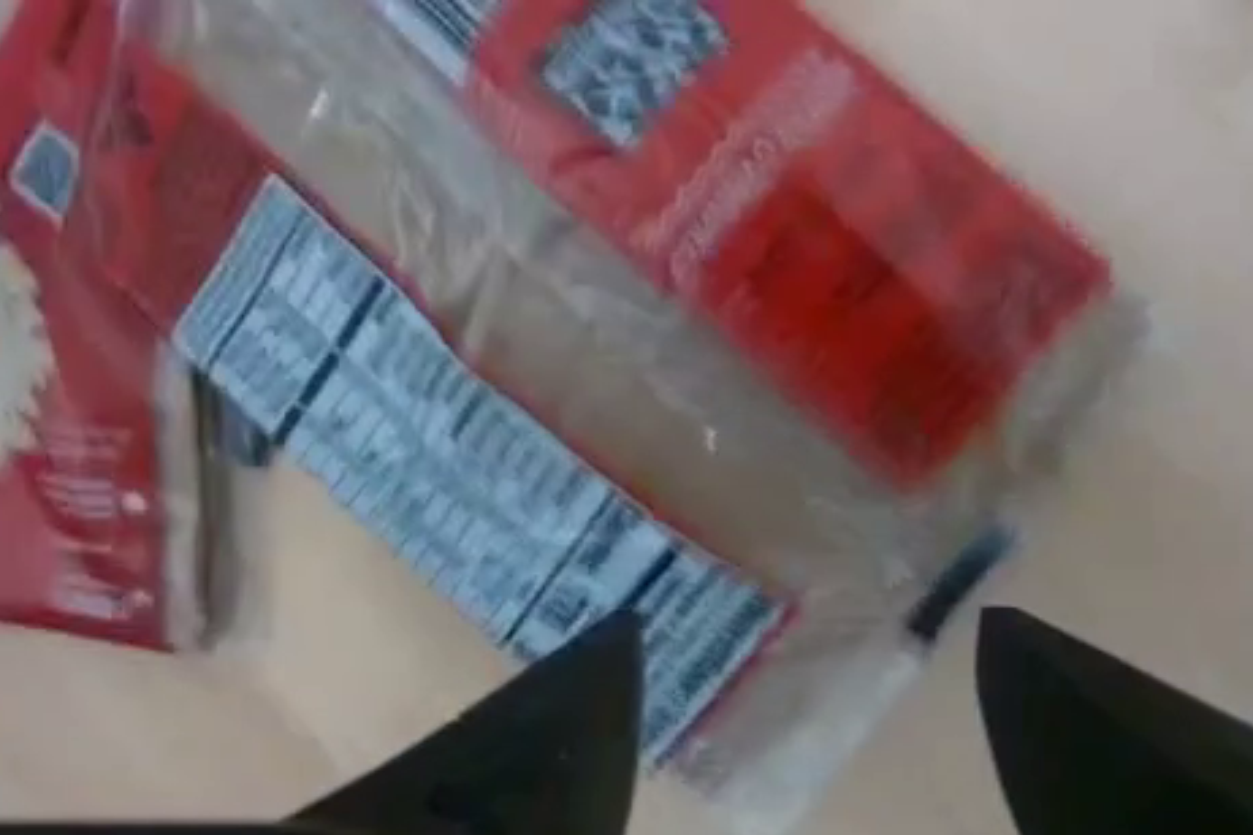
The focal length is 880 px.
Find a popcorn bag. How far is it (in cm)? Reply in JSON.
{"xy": [23, 394], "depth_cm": 16.6}
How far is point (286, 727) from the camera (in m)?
0.18
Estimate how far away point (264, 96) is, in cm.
14.4
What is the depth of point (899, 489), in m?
0.13
